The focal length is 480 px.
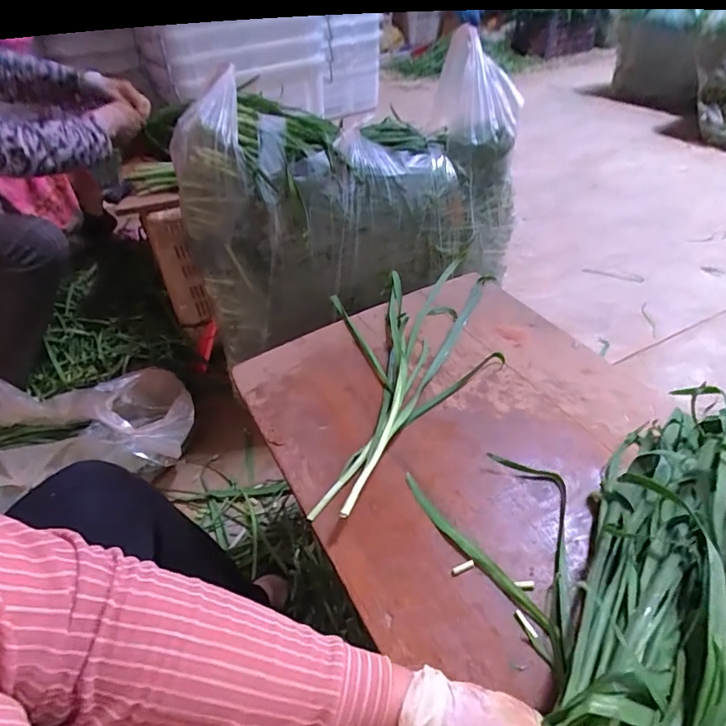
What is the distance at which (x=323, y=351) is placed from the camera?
2.200 ft

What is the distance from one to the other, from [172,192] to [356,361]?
25.32 inches

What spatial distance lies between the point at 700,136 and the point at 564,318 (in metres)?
1.266

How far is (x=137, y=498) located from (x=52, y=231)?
0.666 m

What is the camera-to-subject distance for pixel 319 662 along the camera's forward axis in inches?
10.35

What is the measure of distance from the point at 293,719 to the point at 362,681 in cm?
4.0

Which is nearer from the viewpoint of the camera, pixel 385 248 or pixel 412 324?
pixel 412 324

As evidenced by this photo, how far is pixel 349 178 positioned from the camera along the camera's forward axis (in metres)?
0.785

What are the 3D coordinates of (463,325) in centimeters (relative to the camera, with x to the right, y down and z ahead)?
(14.5, -5.4, 69.4)

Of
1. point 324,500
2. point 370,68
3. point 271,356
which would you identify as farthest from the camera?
point 370,68

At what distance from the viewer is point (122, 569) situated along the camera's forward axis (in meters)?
0.258

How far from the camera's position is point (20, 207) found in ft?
3.652

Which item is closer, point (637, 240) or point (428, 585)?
point (428, 585)

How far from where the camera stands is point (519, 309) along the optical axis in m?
0.709

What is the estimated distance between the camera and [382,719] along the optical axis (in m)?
0.253

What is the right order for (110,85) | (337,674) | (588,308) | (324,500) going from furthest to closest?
(588,308) → (110,85) → (324,500) → (337,674)

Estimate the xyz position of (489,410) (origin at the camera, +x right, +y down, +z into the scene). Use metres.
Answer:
(0.151, 0.057, 0.575)

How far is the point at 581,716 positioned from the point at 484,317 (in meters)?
0.500

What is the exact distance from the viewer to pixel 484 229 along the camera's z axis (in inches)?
34.13

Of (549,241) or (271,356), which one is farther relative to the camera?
(549,241)

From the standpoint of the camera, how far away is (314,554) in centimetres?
82.2

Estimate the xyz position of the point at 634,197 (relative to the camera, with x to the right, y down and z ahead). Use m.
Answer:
(0.930, -0.567, 1.647)

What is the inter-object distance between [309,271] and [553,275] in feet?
2.870
